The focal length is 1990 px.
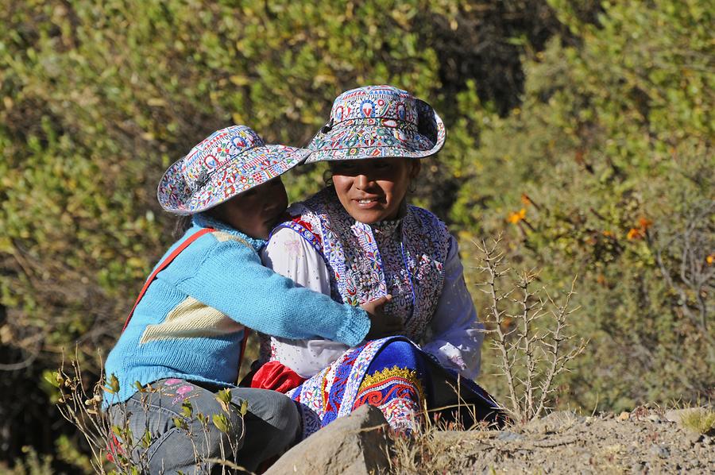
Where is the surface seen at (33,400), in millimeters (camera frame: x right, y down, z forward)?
(-3153, 1590, 19344)

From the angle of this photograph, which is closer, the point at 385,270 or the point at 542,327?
the point at 385,270

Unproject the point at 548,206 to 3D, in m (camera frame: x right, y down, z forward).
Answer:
(1.13, -0.18, 11.76)

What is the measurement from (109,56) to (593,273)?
561cm

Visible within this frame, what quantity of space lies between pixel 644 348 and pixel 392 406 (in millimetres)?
4182

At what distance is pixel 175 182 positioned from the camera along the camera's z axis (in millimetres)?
7594

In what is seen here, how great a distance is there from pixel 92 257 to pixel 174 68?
178cm

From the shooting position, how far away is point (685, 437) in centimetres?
631

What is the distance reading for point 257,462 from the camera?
265 inches

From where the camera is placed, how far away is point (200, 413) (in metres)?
5.96

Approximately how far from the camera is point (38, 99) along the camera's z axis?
55.0ft

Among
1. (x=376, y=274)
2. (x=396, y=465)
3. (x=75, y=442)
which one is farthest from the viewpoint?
(x=75, y=442)

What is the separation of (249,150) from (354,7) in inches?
294

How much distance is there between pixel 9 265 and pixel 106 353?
1.15m

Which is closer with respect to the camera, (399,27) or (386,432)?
(386,432)

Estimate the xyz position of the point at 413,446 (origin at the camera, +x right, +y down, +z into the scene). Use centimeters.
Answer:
(17, 63, 596)

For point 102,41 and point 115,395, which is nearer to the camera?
point 115,395

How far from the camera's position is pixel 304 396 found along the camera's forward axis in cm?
695

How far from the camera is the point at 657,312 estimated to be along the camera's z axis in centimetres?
1052

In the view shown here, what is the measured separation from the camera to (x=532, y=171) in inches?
584

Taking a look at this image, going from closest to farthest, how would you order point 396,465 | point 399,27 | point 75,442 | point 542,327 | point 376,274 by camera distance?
point 396,465, point 376,274, point 542,327, point 399,27, point 75,442

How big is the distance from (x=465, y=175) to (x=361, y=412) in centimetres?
1002

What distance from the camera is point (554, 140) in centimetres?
1495
